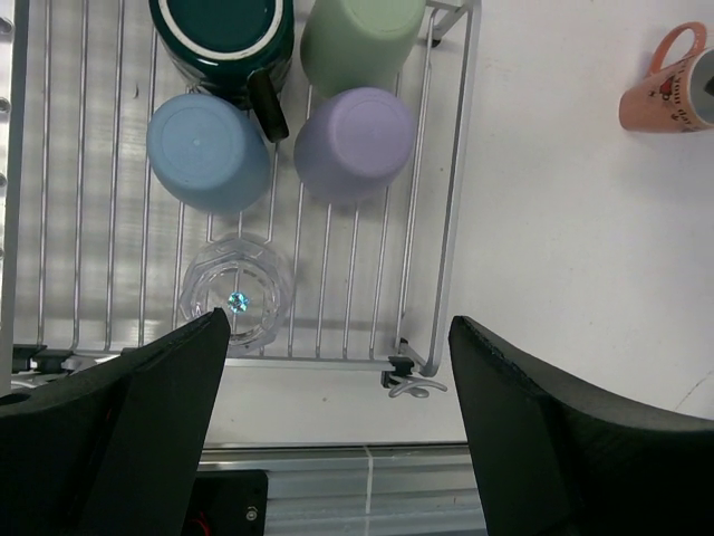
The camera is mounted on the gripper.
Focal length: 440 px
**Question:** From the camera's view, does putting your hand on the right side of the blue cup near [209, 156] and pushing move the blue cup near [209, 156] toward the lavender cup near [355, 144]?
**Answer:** No.

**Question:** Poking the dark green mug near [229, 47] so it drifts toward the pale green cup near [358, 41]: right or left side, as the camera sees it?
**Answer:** Left.

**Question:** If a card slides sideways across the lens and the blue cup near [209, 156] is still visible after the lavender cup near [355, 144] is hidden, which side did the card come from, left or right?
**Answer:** Right.

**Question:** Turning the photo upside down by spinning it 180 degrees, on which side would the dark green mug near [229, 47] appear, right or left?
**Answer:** Right.

